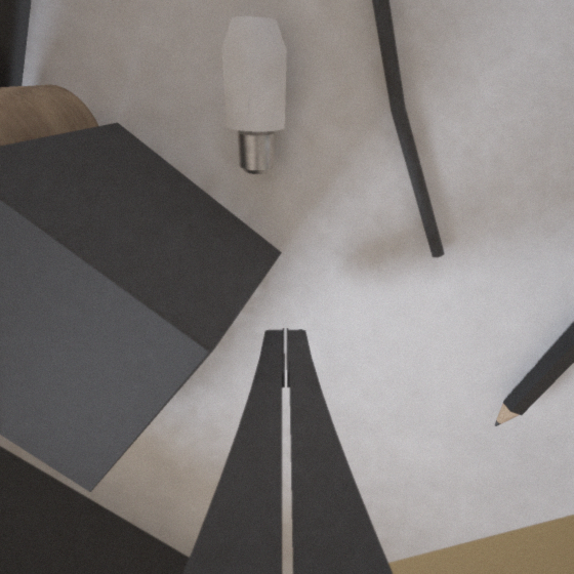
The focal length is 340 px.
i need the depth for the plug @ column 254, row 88 About 9.4 centimeters
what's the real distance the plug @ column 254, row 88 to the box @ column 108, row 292 About 7.0 centimeters
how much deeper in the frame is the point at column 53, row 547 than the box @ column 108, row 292 About 28.7 centimeters
